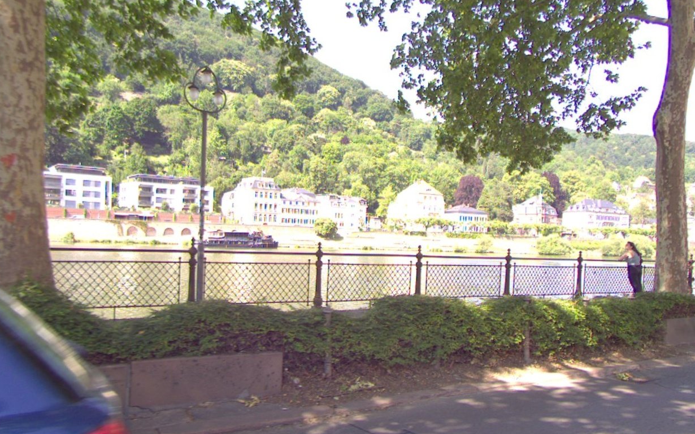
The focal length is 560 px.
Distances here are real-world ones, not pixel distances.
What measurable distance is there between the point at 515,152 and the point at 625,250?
418 cm

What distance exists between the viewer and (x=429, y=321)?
21.6ft

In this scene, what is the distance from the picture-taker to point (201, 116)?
8689 millimetres

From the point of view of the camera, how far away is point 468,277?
12.9 metres

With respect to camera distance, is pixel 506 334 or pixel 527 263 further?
pixel 527 263

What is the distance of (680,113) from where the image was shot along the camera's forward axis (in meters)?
11.5

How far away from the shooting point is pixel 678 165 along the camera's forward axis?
11649 millimetres

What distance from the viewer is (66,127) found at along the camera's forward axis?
929cm

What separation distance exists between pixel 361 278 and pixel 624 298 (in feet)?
15.0

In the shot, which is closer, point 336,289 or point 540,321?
point 540,321

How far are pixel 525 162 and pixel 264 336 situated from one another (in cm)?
1202

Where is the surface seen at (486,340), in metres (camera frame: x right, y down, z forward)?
(1.75, 1.52, 7.18)

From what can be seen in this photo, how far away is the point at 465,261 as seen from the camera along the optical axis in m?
12.8

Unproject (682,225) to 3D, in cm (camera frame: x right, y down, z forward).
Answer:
(660, 18, 1162)

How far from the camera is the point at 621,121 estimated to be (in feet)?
48.2

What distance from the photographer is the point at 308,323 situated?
582cm

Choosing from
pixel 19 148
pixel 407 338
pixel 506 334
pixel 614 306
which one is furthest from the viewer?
pixel 614 306

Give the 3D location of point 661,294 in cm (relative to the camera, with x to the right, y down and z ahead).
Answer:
(520, 126, 965)

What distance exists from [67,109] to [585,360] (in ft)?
29.5

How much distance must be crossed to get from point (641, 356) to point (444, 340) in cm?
364

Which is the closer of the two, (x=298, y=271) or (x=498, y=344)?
(x=498, y=344)

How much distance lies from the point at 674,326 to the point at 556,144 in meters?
7.24

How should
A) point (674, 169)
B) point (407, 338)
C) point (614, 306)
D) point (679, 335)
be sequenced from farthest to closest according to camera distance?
point (674, 169), point (679, 335), point (614, 306), point (407, 338)
